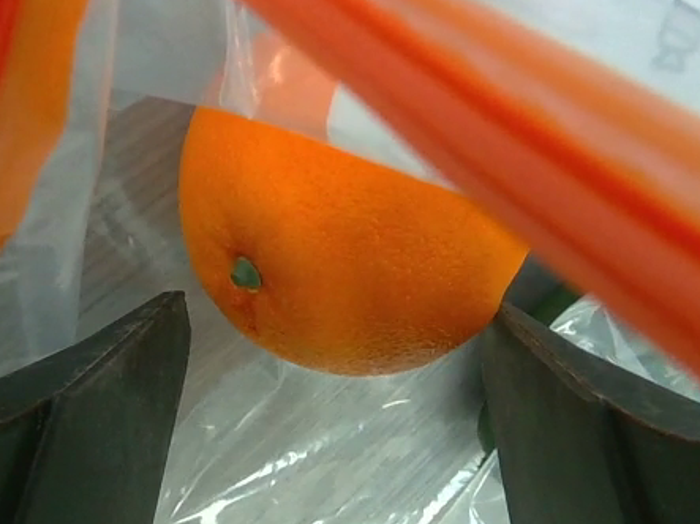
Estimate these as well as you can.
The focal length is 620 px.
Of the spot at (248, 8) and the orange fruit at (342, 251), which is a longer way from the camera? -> the spot at (248, 8)
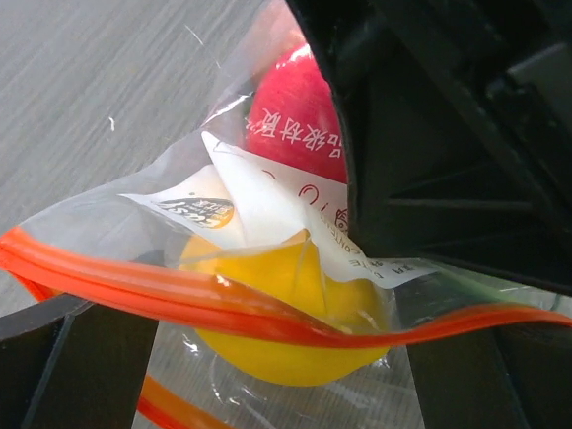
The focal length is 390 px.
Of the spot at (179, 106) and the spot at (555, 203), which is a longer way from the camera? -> the spot at (179, 106)
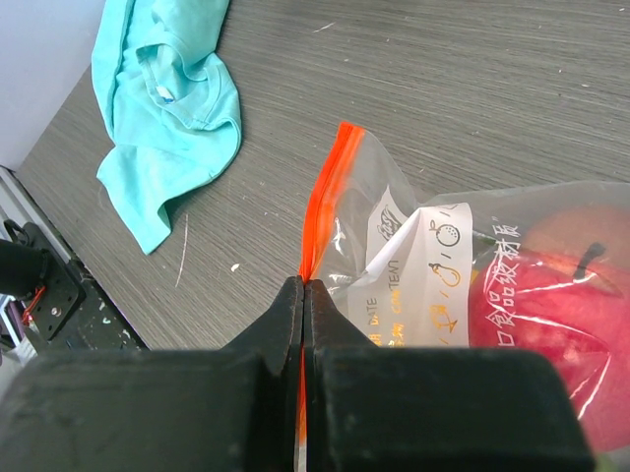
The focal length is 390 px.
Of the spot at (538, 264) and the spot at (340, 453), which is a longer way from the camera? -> the spot at (538, 264)
